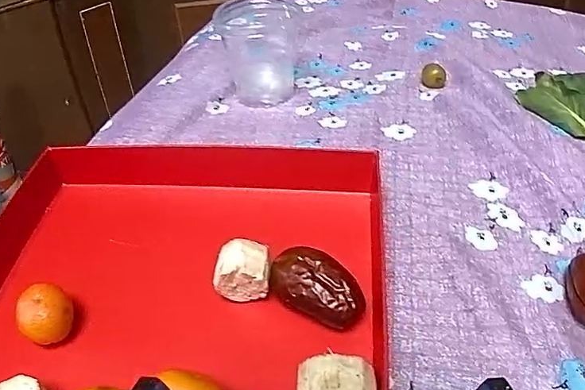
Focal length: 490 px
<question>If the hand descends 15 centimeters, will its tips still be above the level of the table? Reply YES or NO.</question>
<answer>NO</answer>
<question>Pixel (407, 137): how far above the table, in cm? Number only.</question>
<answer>0.0</answer>
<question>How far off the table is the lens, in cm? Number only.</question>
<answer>20.8</answer>
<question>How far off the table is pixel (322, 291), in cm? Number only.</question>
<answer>2.5</answer>
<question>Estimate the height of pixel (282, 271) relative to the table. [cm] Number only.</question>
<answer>2.8</answer>
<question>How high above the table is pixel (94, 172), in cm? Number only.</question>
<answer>2.4</answer>
